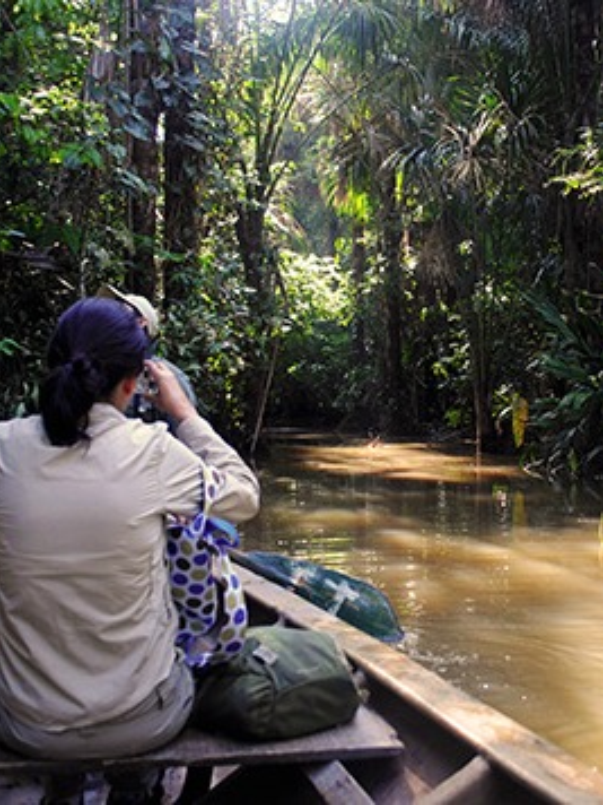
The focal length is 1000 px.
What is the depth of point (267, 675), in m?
2.34
